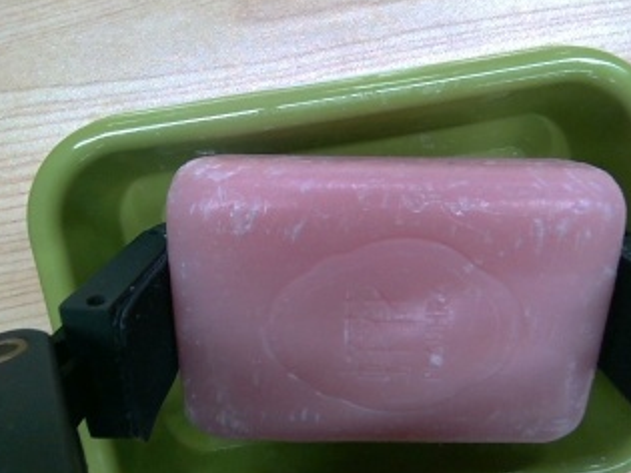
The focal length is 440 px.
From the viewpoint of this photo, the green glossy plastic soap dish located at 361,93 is 8.3 cm away.
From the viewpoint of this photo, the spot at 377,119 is 9.0 cm away.
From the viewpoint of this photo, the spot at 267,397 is 7.8 cm away.
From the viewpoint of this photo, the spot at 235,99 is 8.6 cm away.
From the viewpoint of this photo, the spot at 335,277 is 7.1 cm away.
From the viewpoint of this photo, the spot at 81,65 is 12.0 cm away.
